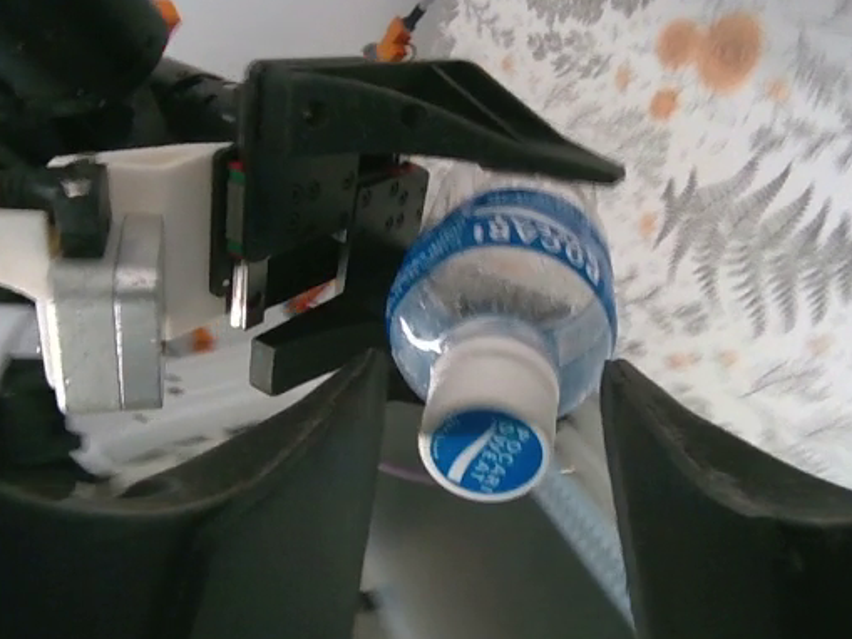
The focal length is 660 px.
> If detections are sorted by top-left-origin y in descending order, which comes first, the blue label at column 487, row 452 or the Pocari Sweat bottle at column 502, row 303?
the blue label
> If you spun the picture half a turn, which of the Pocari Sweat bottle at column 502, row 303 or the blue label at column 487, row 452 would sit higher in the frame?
the blue label
